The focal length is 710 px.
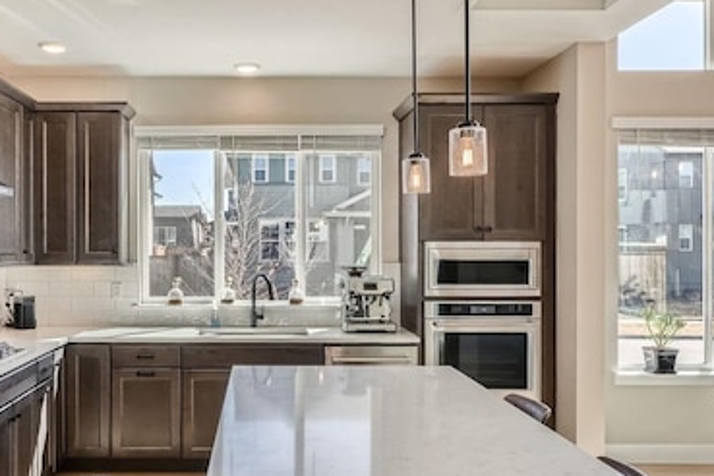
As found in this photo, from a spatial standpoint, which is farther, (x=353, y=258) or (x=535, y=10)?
(x=353, y=258)

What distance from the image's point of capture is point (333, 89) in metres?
5.23

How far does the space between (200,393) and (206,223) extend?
134cm

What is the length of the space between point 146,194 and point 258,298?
3.69 ft

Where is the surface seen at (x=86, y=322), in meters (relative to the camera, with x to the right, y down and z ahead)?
(-1.95, 0.61, 4.89)

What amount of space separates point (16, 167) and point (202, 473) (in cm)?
225

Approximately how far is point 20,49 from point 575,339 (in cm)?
386

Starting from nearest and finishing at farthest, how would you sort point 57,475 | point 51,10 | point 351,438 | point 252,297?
point 351,438
point 51,10
point 57,475
point 252,297

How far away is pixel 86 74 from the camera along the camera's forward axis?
4.84 metres

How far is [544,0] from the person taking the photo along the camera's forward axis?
3861 millimetres

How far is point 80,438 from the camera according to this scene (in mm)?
4213

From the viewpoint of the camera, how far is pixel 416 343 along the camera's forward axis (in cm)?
451

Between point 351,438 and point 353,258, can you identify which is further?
point 353,258

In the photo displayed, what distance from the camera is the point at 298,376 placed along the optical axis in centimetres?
299

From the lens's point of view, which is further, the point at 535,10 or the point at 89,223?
the point at 89,223

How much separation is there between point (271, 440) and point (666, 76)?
4240mm

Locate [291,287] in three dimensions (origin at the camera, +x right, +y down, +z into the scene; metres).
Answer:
(-0.49, 0.36, 5.17)

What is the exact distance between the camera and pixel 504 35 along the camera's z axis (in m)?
4.35

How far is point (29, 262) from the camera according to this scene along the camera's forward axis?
4384 mm

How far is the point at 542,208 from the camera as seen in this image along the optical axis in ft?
15.9

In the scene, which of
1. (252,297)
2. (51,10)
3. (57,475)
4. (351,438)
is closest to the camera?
(351,438)

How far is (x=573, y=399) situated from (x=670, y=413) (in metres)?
0.97

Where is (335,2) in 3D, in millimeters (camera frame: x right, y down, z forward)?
(-116, -1188, 3617)
